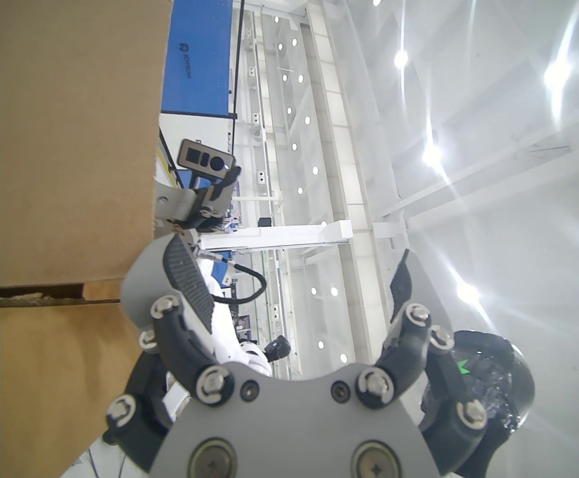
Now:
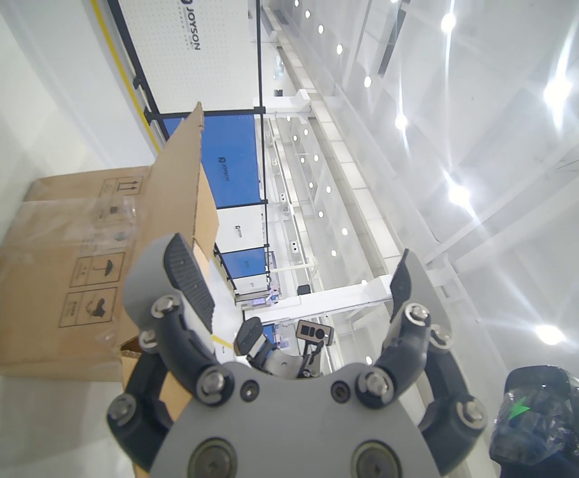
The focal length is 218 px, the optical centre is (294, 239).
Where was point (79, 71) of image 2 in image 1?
out of view
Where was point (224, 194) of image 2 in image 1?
[183, 96]
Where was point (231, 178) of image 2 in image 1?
[195, 75]
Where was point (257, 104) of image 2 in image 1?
out of view
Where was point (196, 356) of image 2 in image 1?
on the gripper
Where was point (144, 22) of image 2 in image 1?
out of view
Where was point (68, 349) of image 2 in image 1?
out of view
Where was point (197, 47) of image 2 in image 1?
out of view
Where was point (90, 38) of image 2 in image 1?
out of view
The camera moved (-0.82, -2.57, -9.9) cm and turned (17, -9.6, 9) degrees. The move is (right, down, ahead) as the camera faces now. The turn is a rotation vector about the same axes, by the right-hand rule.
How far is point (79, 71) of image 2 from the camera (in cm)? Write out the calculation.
Match in image 1: out of view, so can't triangulate
Depth: about 115.3 cm
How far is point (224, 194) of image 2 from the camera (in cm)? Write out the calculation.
Match in image 1: (183, 96)
Lens distortion: too large to triangulate
Depth: about 312.3 cm
